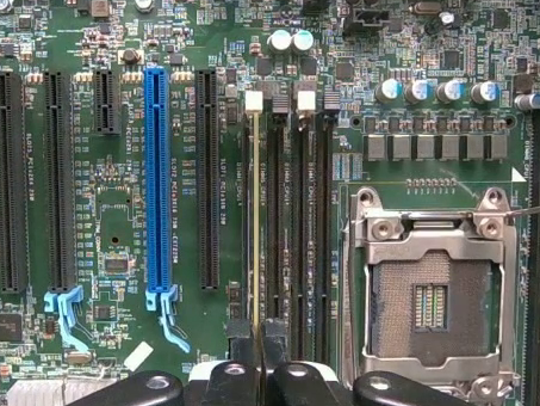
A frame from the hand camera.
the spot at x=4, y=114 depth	17.9cm
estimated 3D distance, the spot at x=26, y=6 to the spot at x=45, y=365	15.3cm
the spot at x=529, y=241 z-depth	21.5cm
